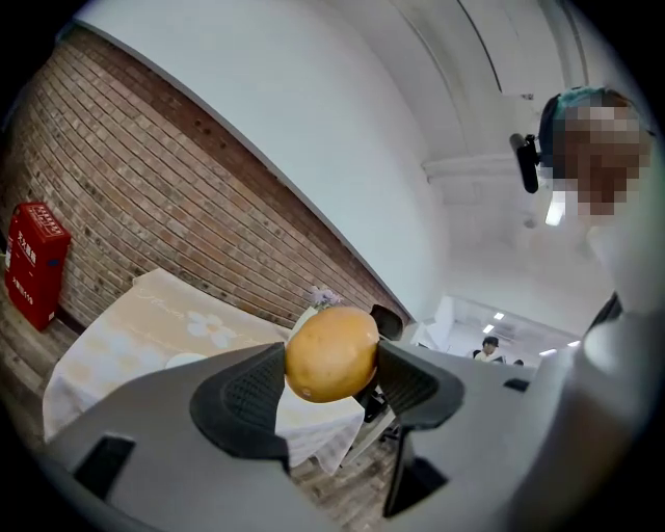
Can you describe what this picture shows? A gripper holds a rounded yellowish-brown object in a room with a brick wall, a table with a light cloth and a red box on the floor.
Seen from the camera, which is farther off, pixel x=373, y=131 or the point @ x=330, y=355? pixel x=373, y=131
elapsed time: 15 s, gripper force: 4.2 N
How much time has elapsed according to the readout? The elapsed time is 15 s.
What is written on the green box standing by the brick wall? The box is red, not green; its white writing is hard to read.
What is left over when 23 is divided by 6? A remainder of 5
